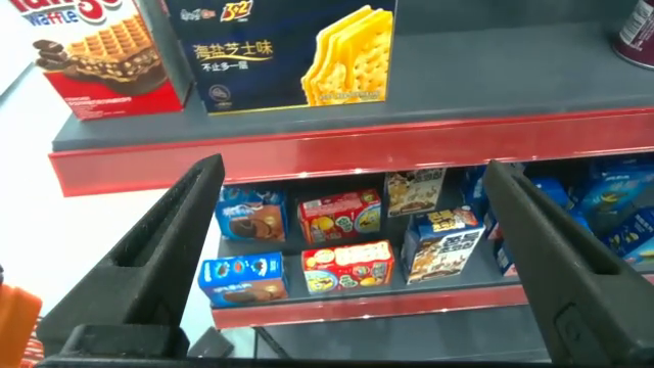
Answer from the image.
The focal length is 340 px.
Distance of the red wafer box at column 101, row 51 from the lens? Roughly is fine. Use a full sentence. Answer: Along the camera's viewing axis, the red wafer box at column 101, row 51 is 26 centimeters out.
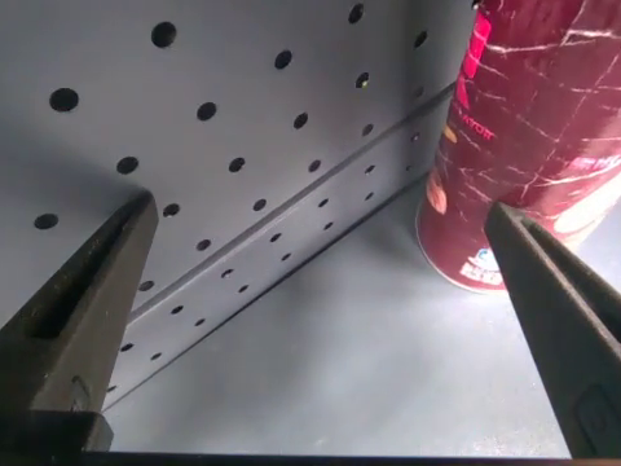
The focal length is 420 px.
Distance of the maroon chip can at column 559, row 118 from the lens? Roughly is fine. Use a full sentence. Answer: Along the camera's viewing axis, the maroon chip can at column 559, row 118 is 11 centimeters out.
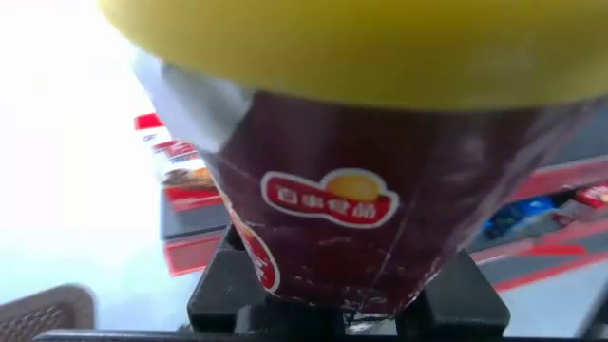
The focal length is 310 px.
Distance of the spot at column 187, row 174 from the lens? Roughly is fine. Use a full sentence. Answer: Along the camera's viewing axis, the spot at column 187, row 174 is 35 centimeters out.
